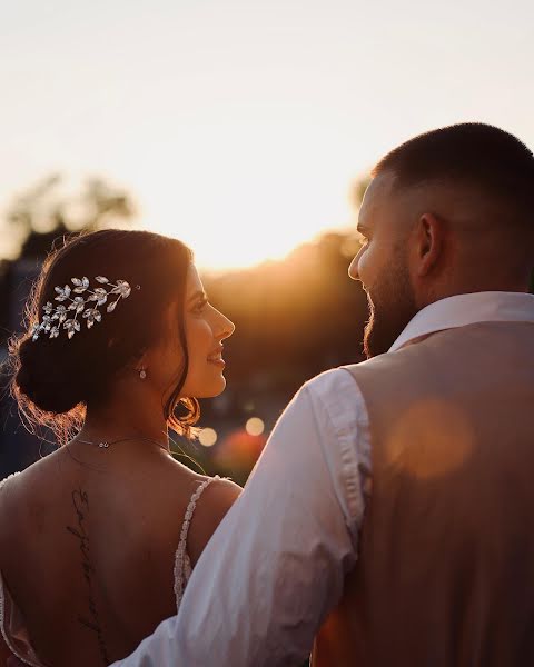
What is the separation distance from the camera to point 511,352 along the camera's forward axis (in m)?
1.66

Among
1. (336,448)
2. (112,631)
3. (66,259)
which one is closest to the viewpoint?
(336,448)

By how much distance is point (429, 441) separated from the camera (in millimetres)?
1555

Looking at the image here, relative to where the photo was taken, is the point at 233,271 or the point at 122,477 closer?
the point at 122,477

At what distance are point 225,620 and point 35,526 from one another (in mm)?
1144

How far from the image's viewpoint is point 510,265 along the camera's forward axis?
1916mm

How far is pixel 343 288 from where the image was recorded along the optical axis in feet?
153

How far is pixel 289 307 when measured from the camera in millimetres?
46562

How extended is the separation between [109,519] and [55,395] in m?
0.55

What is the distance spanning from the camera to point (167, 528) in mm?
2453

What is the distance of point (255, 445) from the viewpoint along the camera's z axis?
18.0 metres

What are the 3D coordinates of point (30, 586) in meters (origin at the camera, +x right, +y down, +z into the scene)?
(-0.73, 0.78, 2.54)

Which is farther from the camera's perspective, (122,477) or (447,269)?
(122,477)

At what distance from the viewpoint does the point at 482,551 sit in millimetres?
1545

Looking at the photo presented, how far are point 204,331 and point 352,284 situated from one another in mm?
44164

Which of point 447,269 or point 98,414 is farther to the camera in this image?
point 98,414

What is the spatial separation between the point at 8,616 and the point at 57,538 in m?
0.42

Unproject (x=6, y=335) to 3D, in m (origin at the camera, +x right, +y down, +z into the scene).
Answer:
(-7.50, 0.05, 23.66)

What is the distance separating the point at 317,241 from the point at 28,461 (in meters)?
39.4

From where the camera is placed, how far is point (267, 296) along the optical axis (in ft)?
150

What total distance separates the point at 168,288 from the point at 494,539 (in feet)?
5.53

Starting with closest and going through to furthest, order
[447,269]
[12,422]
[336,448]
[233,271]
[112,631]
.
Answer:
[336,448] → [447,269] → [112,631] → [12,422] → [233,271]

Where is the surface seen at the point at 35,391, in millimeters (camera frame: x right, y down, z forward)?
(-804, 202, 2850)
